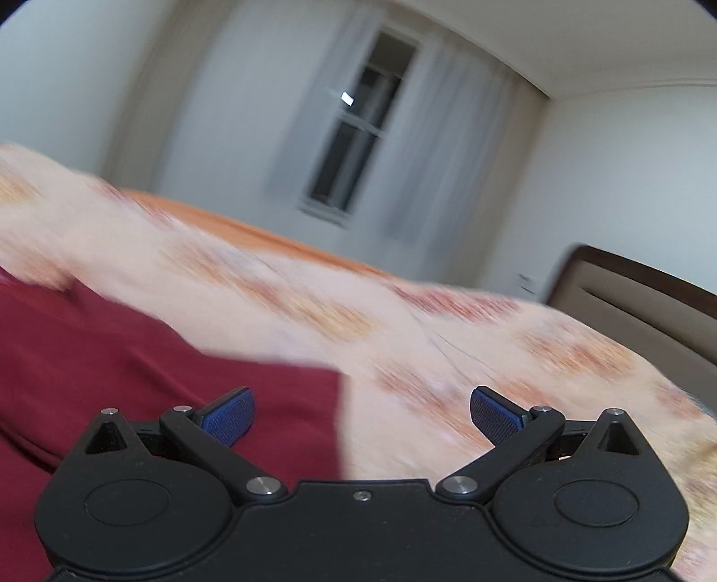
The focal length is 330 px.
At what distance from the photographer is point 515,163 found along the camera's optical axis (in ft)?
7.964

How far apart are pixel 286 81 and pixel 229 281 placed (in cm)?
231.7

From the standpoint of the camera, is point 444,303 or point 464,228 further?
point 464,228

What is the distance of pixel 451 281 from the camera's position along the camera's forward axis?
273.9 cm

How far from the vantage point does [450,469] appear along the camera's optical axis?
20.1 centimetres

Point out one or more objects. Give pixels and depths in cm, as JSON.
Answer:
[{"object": "dark headboard", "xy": [637, 291], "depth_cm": 112.1}, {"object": "floral blanket", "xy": [448, 349], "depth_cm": 42.5}]

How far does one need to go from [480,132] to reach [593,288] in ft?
5.435

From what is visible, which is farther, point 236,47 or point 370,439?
point 236,47

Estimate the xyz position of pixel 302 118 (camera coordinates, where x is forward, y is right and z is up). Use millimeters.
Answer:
(2094, -438, 1364)

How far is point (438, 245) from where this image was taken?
2623mm

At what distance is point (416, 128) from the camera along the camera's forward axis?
226.3cm

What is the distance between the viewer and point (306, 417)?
178mm

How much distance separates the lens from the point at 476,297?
0.632m

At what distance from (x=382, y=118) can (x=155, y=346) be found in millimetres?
3318

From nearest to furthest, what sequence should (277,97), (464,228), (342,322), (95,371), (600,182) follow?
(95,371) < (342,322) < (600,182) < (277,97) < (464,228)

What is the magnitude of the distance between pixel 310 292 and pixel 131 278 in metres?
0.227

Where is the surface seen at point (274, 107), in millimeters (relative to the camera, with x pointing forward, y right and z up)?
(2023, -642, 1440)

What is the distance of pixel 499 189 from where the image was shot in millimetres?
2493
